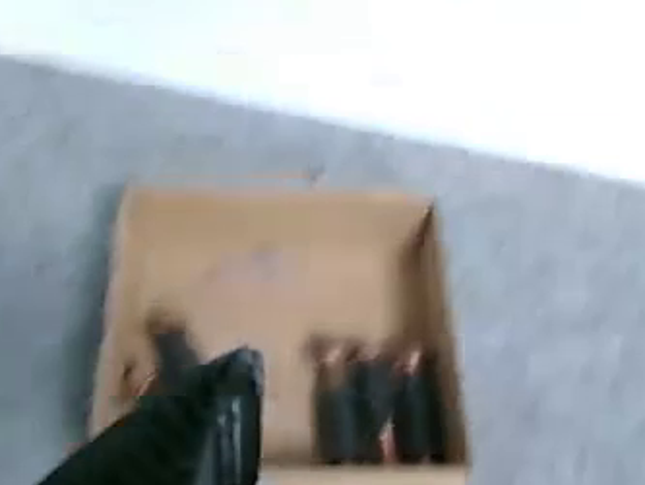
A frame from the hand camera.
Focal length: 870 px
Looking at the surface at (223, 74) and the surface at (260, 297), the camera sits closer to the surface at (260, 297).
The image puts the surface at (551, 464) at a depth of 0.414 m.
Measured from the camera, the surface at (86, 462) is 0.100 m away.
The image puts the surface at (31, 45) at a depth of 0.546 m.
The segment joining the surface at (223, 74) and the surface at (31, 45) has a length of 0.124 m.
